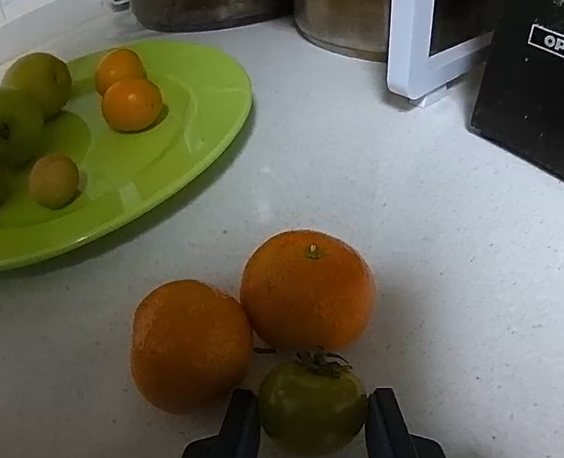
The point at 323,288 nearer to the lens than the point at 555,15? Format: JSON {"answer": true}
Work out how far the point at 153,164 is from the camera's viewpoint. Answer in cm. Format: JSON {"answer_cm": 21.8}
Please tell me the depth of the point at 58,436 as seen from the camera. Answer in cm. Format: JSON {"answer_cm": 13.2}
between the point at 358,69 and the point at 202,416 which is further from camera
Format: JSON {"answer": "point at 358,69"}
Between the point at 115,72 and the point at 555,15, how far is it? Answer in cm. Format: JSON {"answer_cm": 25.2}
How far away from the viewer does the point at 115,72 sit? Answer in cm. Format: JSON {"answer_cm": 26.7}
